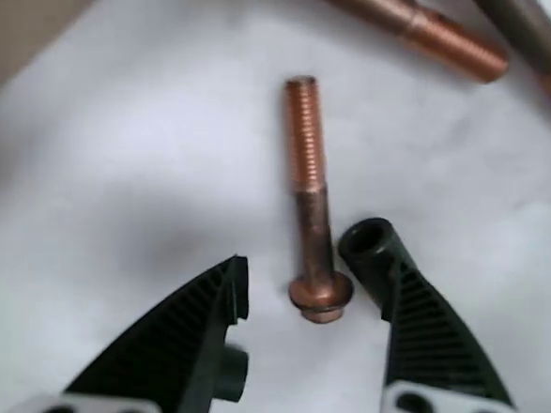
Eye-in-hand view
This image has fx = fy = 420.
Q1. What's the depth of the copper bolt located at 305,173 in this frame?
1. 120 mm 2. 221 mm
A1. 1.

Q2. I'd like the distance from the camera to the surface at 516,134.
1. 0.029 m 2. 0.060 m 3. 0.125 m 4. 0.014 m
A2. 3.

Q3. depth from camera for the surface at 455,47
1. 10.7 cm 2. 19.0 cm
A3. 1.

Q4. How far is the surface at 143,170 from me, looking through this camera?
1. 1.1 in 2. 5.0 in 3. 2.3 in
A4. 2.

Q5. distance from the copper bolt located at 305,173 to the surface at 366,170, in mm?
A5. 21 mm.

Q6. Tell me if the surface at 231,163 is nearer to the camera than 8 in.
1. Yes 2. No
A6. 1.

